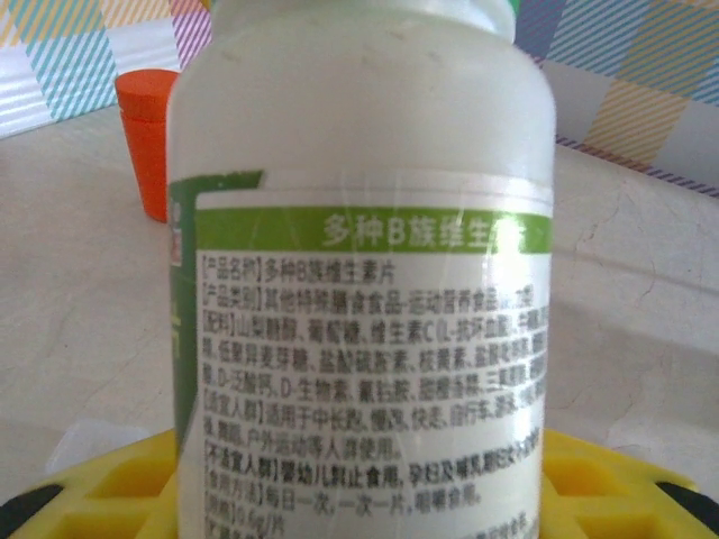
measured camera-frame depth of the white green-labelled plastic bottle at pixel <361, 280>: 4.4 centimeters
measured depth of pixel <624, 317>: 34.1 centimeters
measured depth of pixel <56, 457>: 22.3 centimeters
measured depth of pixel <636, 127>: 56.1 centimeters
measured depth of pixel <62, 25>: 44.5 centimeters
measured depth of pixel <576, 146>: 61.1 centimeters
